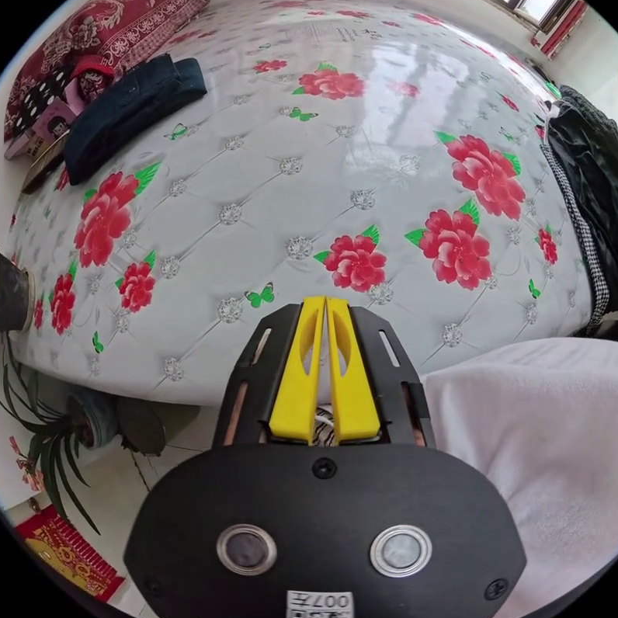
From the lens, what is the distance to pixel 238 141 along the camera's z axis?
32.5 cm

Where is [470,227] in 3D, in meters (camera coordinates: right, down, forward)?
(0.283, -0.142, 0.300)

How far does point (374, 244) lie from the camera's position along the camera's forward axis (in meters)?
0.304

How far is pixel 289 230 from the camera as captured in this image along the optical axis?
31.0 cm

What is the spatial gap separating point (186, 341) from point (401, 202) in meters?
0.398

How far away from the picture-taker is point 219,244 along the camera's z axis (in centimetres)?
31.1

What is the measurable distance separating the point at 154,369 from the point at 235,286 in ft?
0.638

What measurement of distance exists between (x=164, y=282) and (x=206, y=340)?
0.398 feet

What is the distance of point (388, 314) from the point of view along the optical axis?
0.957ft

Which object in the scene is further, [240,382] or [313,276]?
[313,276]

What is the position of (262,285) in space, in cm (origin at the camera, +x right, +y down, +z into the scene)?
(-6.5, -3.3, 30.3)

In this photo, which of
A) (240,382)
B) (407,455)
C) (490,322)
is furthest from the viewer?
(490,322)

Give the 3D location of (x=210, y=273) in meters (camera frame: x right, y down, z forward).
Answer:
(-0.149, -0.051, 0.307)

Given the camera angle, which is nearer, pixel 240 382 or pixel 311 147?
pixel 240 382

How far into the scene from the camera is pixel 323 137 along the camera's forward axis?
32.1 centimetres

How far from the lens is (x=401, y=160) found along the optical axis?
314 mm

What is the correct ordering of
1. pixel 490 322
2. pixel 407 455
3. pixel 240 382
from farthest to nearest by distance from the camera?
1. pixel 490 322
2. pixel 240 382
3. pixel 407 455

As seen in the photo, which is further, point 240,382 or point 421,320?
point 421,320

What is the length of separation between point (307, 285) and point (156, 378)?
11.19 inches

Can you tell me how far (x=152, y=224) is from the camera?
0.317 m

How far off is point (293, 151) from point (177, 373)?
16.12 inches

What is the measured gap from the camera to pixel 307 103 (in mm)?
330

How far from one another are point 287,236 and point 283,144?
188 mm
